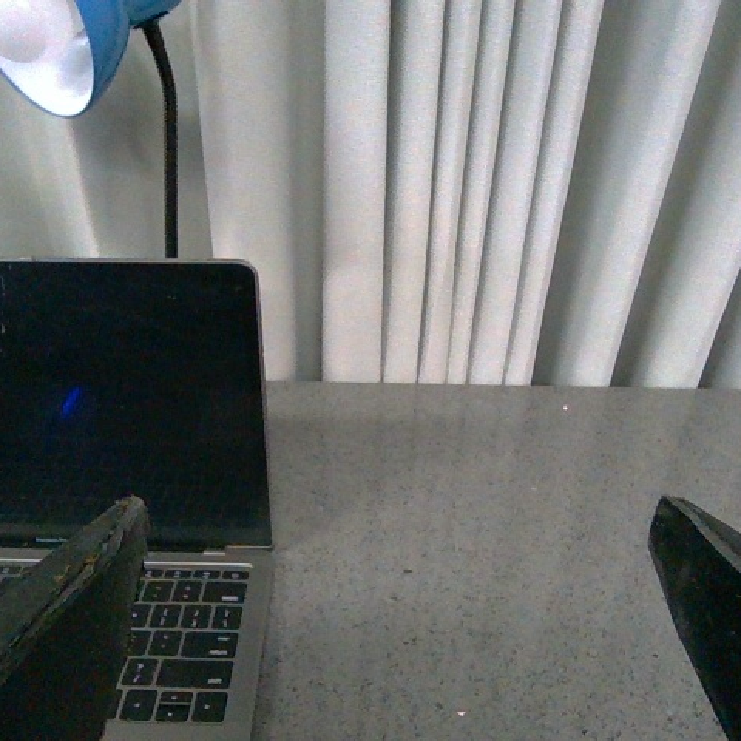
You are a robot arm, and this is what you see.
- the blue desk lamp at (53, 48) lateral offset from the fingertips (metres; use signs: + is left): 0.18
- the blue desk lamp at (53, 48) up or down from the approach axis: up
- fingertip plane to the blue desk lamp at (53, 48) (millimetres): 331
